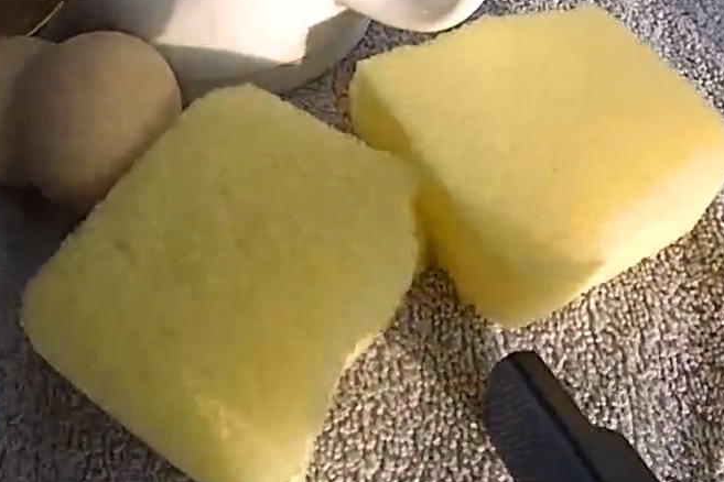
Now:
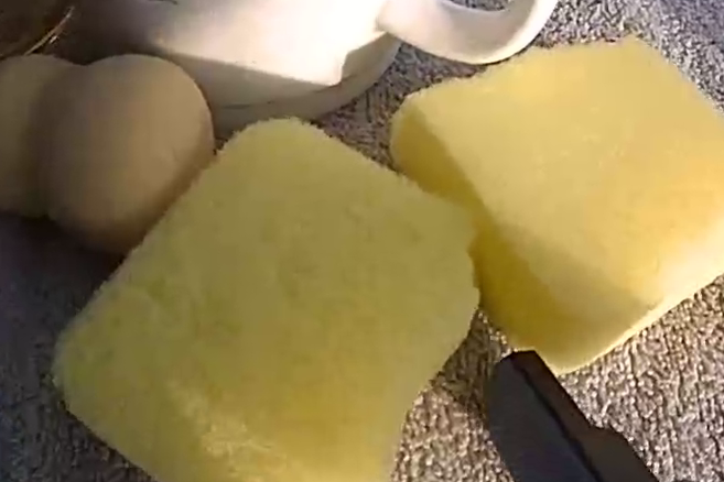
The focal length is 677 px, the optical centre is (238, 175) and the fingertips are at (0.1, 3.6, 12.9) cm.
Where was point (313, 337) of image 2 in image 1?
[262, 286]
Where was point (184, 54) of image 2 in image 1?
[153, 31]
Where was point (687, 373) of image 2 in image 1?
[648, 331]
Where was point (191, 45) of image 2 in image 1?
[159, 23]
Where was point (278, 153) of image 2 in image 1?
[233, 116]
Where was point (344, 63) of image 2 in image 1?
[306, 37]
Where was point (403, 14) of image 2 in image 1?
out of view
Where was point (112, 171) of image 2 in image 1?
[83, 136]
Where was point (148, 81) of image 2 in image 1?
[115, 54]
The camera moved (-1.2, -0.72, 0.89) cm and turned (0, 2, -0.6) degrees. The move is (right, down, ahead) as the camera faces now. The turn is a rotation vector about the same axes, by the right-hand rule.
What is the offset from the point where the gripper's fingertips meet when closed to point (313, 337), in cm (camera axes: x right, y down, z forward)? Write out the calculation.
Same point in image 1: (262, 286)
Lens distortion: small
Corrected for the turn = (262, 286) rotated by (0, -2, 0.6) degrees = (237, 286)
Disparity in x = 237 − 313 = -76 px
Pixels from centre = 237 − 238 = -1 px
Depth = (focal length × move right − pixels from centre × move ahead) ÷ disparity = (677 × (-1.2) − (-1) × 0.89) ÷ (-76) = (-812.4 − (-0.89)) ÷ (-76) = -811.51 ÷ (-76) = 10.7 cm
Right of the camera = (x − centre x) × depth ÷ focal length = (313 − 238) × 10.7 ÷ 677 = 1.2 cm
Down from the camera = (y − centre y) × depth ÷ focal length = (337 − 175) × 10.7 ÷ 677 = 2.6 cm
From the fingertips = (right, down, depth) − fingertips = (1.2, 2.6, 10.7) − (0.1, 3.6, 12.9) = (1.1, -1.0, -2.2) cm
Between the fingers? maybe
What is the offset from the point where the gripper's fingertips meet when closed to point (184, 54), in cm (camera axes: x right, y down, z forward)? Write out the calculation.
Same point in image 1: (153, 31)
Lens distortion: small
Corrected for the turn = (153, 31) rotated by (0, -2, 0.6) degrees = (130, 29)
Disparity in x = 130 − 184 = -54 px
Pixels from centre = 130 − 238 = -108 px
Depth = (focal length × move right − pixels from centre × move ahead) ÷ disparity = (677 × (-1.2) − (-108) × 0.89) ÷ (-54) = (-812.4 − (-96.12)) ÷ (-54) = -716.28 ÷ (-54) = 13.3 cm
Right of the camera = (x − centre x) × depth ÷ focal length = (184 − 238) × 13.3 ÷ 677 = -1.1 cm
Down from the camera = (y − centre y) × depth ÷ focal length = (54 − 175) × 13.3 ÷ 677 = -2.4 cm
From the fingertips = (right, down, depth) − fingertips = (-1.1, -2.4, 13.3) − (0.1, 3.6, 12.9) = (-1.2, -6.0, 0.4) cm
Between the fingers? no
